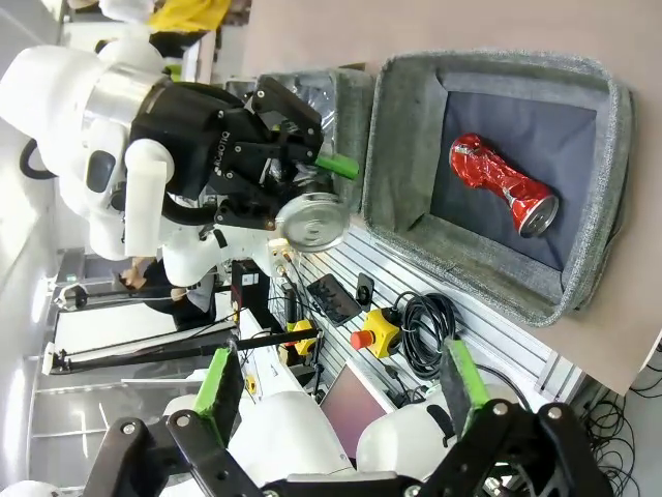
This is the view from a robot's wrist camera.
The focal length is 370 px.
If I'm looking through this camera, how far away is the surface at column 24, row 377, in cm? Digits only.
269.3
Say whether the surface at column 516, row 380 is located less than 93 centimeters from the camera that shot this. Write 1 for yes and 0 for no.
1
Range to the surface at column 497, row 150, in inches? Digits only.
14.9
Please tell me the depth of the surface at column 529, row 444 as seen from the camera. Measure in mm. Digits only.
86
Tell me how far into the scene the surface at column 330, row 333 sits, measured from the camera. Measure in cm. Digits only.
96.4
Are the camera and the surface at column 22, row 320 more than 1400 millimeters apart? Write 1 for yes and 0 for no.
1
